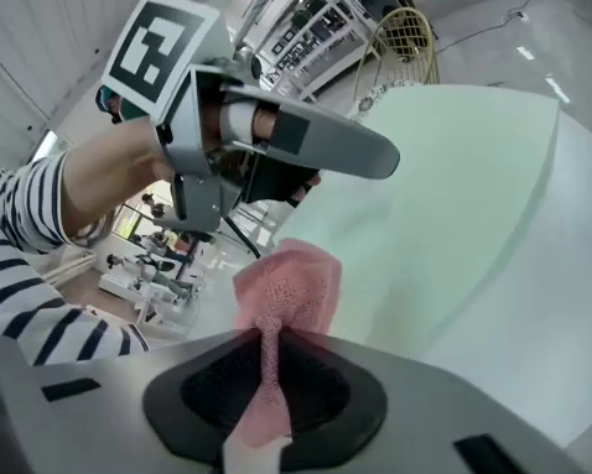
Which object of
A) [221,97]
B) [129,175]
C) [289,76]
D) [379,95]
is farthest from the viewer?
[289,76]

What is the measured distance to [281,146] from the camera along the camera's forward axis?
97mm

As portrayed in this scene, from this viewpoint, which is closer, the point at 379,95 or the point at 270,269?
the point at 270,269

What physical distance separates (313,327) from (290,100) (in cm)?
13.0

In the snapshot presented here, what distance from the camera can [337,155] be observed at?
99 millimetres

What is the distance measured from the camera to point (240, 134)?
0.097m

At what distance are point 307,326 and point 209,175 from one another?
0.371 ft

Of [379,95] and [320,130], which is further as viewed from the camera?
[379,95]

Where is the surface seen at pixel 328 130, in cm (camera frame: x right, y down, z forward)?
(1.8, -5.6, 9.1)

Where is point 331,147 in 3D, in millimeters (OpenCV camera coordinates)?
(20, -48, 97)

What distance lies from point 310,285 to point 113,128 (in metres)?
0.183

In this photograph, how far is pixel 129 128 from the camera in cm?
8.9

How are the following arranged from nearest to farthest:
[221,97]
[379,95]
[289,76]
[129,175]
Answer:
[221,97] < [129,175] < [379,95] < [289,76]

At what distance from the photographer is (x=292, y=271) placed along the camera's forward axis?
0.113m

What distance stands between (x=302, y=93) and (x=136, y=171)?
3.969 metres

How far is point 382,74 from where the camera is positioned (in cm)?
173.8

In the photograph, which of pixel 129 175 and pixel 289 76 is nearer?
pixel 129 175

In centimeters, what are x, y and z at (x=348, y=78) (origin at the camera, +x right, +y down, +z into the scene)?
(87.4, -241.1, 235.2)

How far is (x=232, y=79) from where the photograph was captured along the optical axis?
7.4 cm

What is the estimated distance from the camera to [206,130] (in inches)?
3.53

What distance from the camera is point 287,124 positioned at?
9.0cm

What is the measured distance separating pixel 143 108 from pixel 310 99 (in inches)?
154.26

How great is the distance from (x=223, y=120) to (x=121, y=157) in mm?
83
